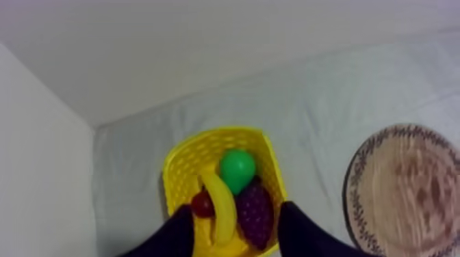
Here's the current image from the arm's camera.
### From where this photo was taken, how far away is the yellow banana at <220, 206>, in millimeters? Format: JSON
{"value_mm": 456}

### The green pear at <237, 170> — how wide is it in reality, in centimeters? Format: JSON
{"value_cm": 7.0}

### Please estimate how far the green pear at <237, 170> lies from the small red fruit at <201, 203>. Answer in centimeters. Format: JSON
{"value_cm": 9.0}

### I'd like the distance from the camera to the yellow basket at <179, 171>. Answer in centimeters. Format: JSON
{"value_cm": 46.2}

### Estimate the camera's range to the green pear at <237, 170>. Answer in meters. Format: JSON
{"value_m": 0.471}

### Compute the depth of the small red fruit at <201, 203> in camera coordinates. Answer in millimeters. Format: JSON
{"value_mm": 473}

